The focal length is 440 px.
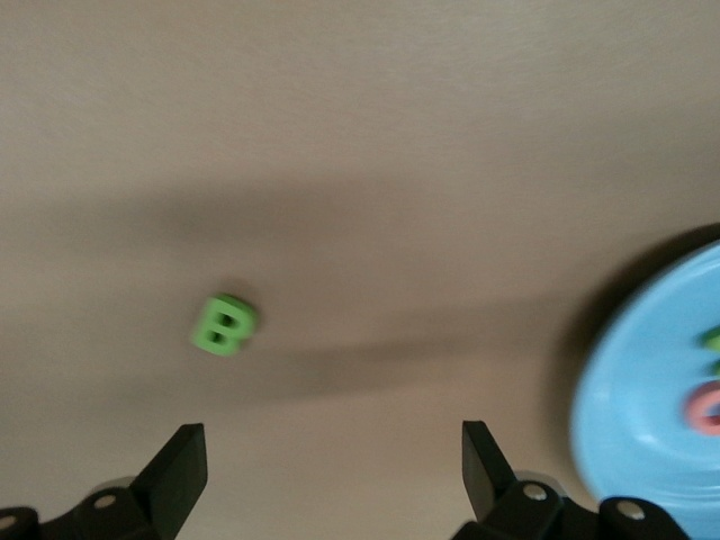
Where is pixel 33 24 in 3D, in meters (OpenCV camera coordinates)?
(-0.145, -0.109, 0.190)

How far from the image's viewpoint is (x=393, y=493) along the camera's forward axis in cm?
27.1

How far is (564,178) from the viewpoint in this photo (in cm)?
21.1

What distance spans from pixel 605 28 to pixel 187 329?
250 millimetres

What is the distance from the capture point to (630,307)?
0.674ft

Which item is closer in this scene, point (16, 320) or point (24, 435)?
point (16, 320)

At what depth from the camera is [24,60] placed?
0.639 feet

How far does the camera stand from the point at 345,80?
197 mm

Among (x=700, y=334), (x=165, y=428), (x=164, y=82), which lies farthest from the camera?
(x=165, y=428)

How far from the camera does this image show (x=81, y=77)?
19.7 cm

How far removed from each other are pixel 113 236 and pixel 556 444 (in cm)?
27.4

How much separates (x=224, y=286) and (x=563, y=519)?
183 mm

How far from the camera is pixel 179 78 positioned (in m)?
0.20

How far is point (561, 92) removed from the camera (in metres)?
0.20

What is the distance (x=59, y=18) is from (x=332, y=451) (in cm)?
25.8

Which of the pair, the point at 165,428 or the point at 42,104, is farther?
the point at 165,428

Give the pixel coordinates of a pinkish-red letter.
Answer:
(709, 406)

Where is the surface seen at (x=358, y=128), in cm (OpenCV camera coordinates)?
(-0.2, -6.7, 20.4)
